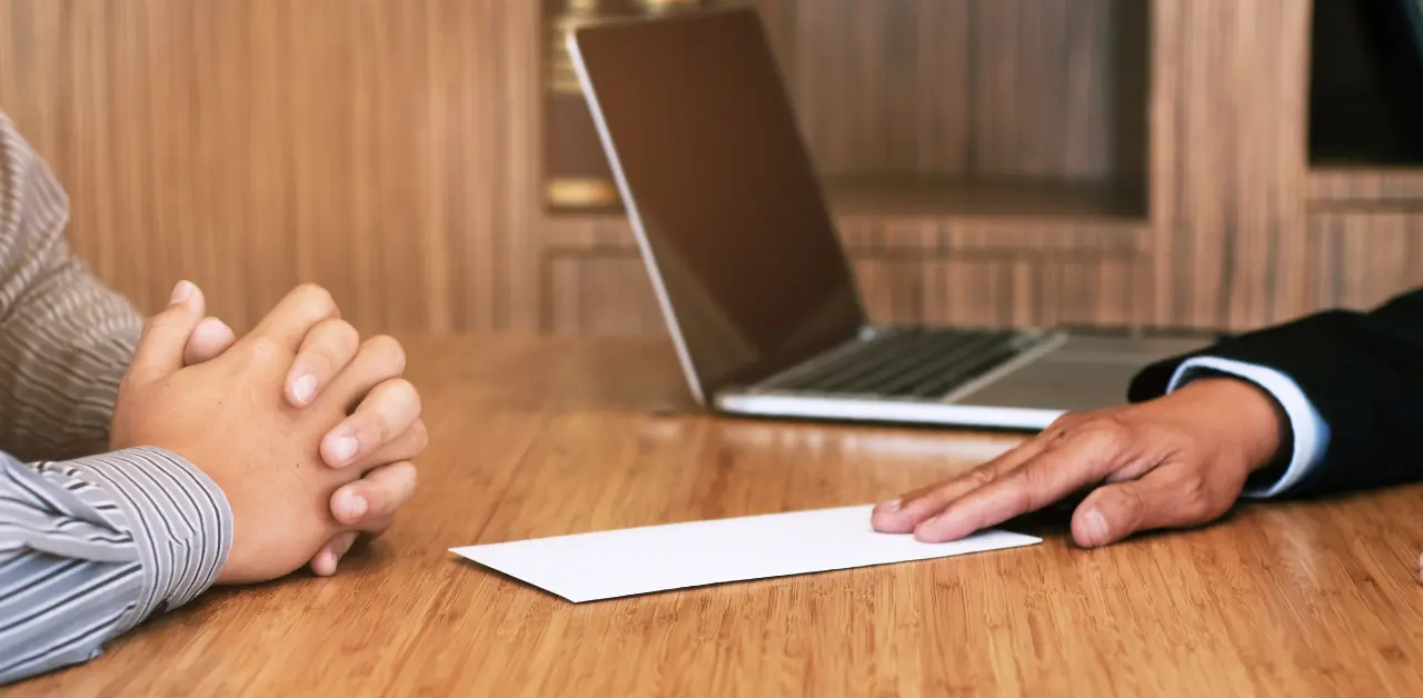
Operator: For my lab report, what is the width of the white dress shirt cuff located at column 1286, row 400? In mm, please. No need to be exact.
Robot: I'd estimate 74mm.
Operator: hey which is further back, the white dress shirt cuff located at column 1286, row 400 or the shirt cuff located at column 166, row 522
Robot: The white dress shirt cuff.
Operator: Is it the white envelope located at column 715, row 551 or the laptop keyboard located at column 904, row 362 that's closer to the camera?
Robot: The nearer one is the white envelope.
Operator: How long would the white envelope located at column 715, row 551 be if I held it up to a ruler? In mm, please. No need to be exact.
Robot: Somewhere around 241mm.
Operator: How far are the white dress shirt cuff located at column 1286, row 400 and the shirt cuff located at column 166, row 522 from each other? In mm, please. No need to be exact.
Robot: About 508mm apart.
